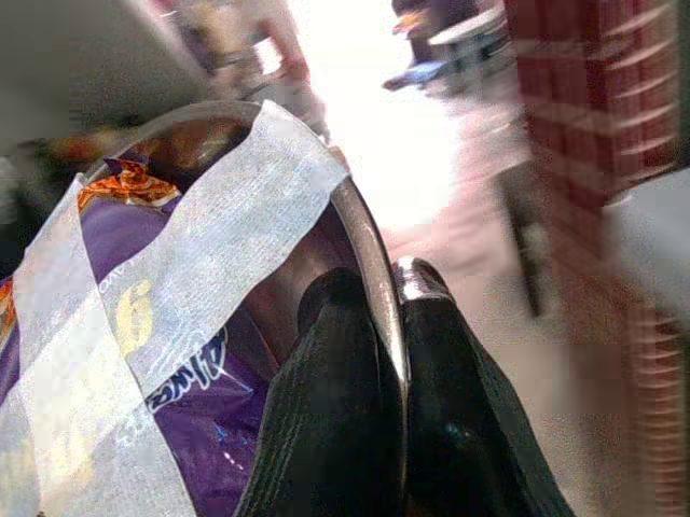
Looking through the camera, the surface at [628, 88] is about 278 millimeters away.
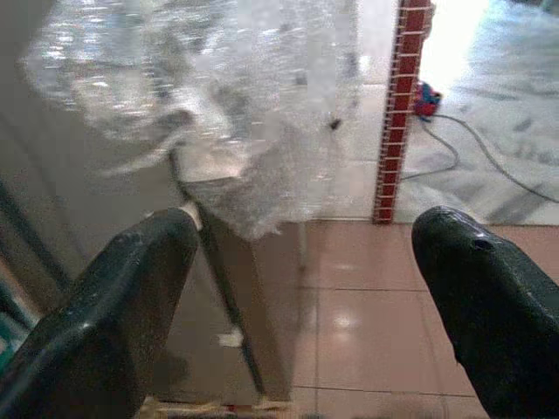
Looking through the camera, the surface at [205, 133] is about 250 millimeters away.
